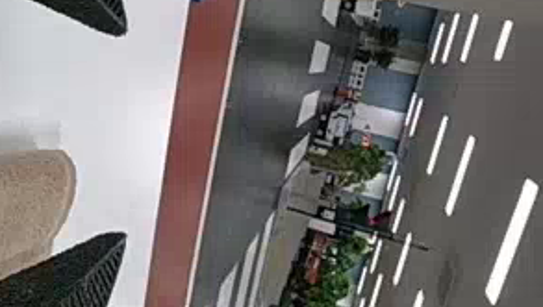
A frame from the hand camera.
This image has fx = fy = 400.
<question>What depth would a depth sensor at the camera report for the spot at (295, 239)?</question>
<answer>10.39 m</answer>
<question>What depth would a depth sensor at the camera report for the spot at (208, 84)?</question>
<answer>2.87 m</answer>
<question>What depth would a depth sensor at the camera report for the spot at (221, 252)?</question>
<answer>4.28 m</answer>
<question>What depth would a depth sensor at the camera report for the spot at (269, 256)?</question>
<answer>7.18 m</answer>
